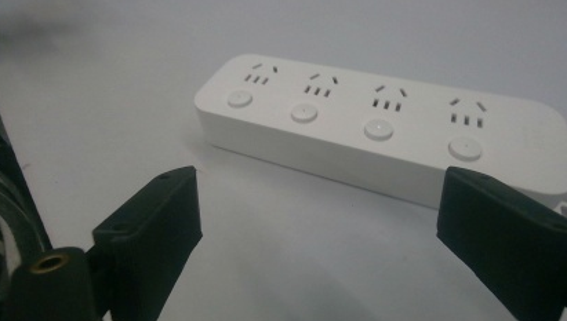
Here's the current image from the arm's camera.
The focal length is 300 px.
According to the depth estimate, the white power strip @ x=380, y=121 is 15.9 centimeters from the camera.
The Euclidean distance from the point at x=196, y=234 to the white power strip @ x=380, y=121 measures 11.3 centimeters.
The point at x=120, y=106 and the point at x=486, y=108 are 25.3 centimeters apart.
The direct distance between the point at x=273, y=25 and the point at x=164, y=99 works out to 14.6 centimeters.
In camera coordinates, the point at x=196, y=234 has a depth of 8.9 centimeters.
